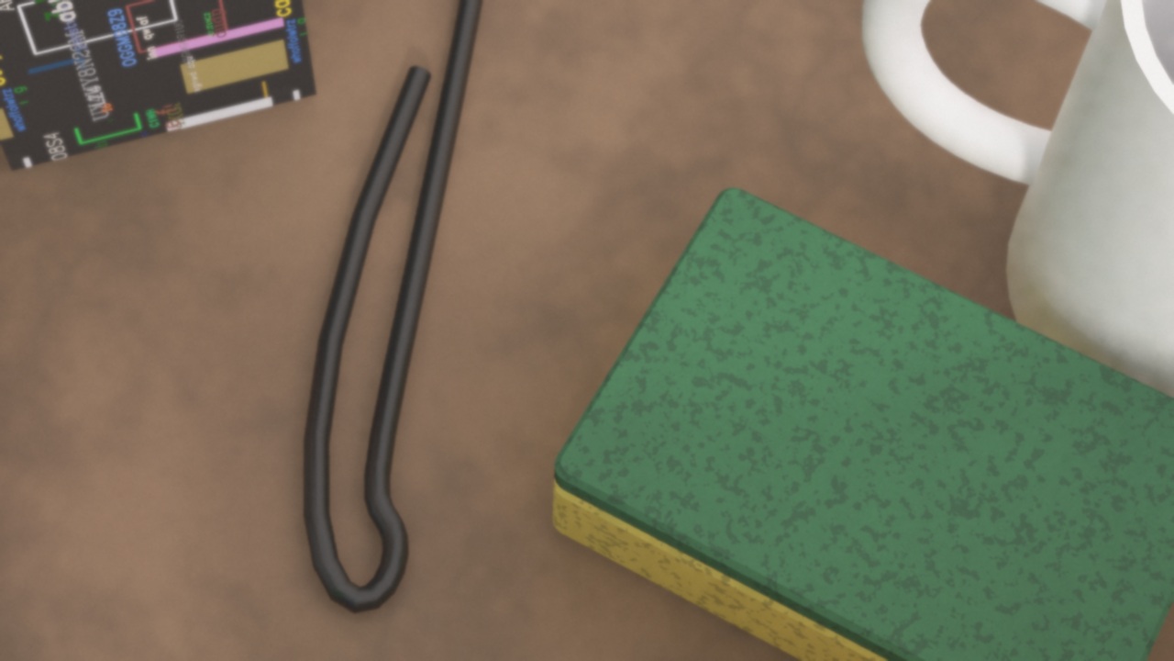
Estimate how far from the lens the surface at (835,289) is. Give it in centimeters. Round it.
Answer: 35
Not the pixel distance, the real one: how far is the surface at (349,192) from the surface at (448,144) in centimeters? Round it.
Answer: 2
Is the surface at (710,490) nearer to the camera than the surface at (349,192), or the other way round?
Answer: surface at (710,490)
From the surface at (710,490), how far is the surface at (835,289) in centimeters? Round it.
Answer: 4
How far off is the surface at (307,427) from whoever took this picture in centimeters? Round it.
Answer: 36
